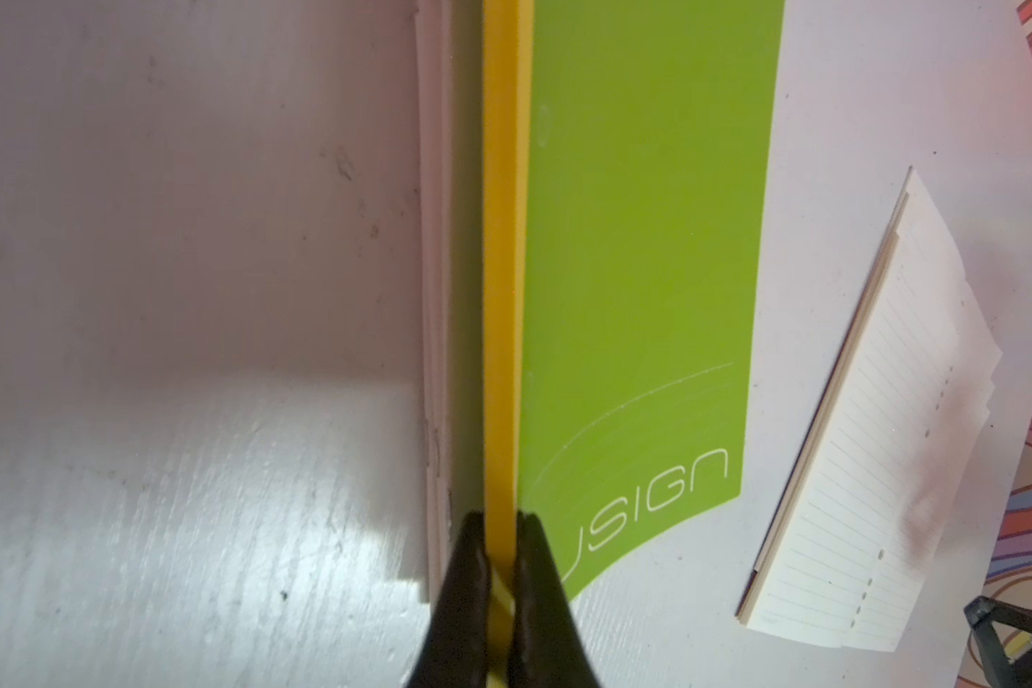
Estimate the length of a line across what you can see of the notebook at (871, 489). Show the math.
Physical span ≈ 26.4 cm
Opposite edges: (811, 643), (962, 262)
Apparent span = √((962 − 811)² + (643 − 262)²) = 410 px
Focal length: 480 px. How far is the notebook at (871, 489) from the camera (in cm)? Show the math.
Depth = focal length × physical span / apparent span = 480 × 26.4 / 410 = 30.9 cm
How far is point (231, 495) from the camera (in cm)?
10.3
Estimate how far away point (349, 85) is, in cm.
10.2
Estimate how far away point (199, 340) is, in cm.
9.5
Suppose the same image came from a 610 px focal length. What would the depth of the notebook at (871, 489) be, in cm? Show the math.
Depth = focal length × physical span / apparent span = 610 × 26.4 / 410 = 39.3 cm
